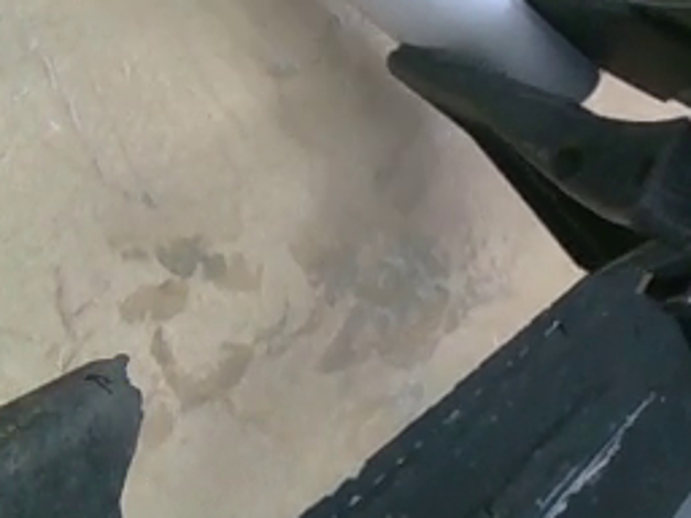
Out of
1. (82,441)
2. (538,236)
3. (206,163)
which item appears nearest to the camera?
(82,441)

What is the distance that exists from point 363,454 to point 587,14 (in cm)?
13.2

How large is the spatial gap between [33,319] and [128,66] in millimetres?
60

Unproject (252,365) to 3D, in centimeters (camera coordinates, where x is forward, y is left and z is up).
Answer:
(29.1, 2.1, -2.5)

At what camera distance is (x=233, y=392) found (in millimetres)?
287

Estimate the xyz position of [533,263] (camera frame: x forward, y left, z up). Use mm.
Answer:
(389, -64, -1)

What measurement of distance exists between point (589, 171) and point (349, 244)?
9.8 centimetres

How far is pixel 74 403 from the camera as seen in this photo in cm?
13.3

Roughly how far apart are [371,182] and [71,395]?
20.1 centimetres

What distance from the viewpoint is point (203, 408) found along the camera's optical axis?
27.9 centimetres

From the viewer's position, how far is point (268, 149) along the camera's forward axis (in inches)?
11.78

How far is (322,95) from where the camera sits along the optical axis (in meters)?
0.315

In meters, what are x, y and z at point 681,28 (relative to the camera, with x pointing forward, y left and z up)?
(0.244, -0.073, 0.051)

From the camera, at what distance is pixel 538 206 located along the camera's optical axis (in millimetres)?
302

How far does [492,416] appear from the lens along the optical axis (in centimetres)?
36.9

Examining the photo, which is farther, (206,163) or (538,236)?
(538,236)

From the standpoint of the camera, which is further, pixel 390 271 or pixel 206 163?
pixel 390 271

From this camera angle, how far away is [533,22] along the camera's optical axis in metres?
0.282

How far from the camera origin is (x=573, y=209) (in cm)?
28.9

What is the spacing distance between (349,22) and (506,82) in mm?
71

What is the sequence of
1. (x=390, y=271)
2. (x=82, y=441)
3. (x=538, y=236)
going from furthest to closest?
(x=538, y=236) → (x=390, y=271) → (x=82, y=441)

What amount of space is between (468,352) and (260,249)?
0.300 feet

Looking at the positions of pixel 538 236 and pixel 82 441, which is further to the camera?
pixel 538 236
